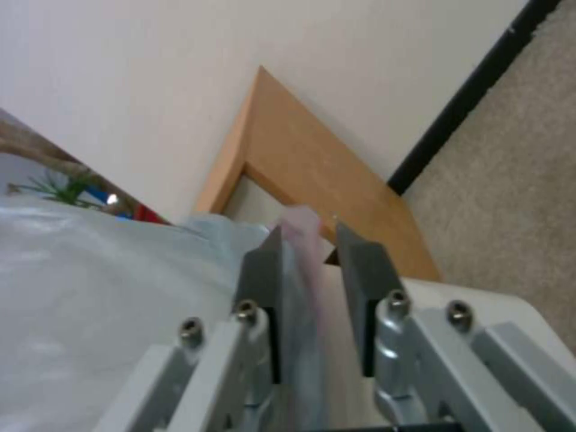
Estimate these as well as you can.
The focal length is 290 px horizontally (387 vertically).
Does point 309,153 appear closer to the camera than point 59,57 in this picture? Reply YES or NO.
YES
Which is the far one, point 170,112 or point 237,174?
point 170,112
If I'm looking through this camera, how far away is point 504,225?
around 52.1 centimetres
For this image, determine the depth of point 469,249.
around 55.8 centimetres
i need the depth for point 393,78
around 65.3 centimetres
